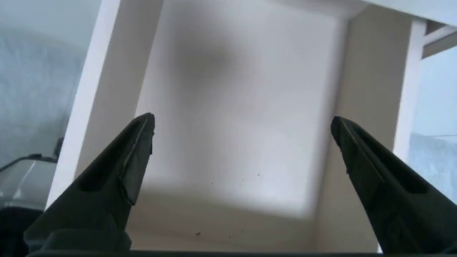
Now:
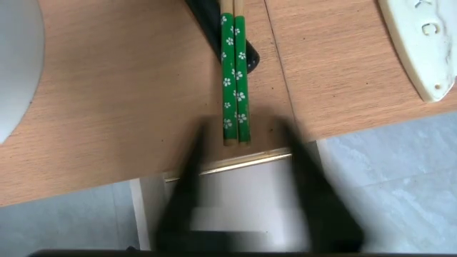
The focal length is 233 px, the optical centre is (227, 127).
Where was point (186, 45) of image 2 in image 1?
out of view
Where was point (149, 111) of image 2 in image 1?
out of view
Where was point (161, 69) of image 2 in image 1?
out of view
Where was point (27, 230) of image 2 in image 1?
out of view
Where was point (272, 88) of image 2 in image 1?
out of view
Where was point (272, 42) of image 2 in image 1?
out of view
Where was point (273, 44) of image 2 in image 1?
out of view
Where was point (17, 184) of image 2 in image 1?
out of view
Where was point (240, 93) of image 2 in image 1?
out of view
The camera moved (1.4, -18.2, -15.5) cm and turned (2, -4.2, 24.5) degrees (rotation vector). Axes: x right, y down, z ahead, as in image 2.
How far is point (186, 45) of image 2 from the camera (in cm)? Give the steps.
Same point in image 1: out of view, so can't triangulate
Depth by eye ≈ 16.5 cm
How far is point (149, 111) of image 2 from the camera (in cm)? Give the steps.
Same point in image 1: out of view, so can't triangulate
Depth by eye ≈ 15.6 cm
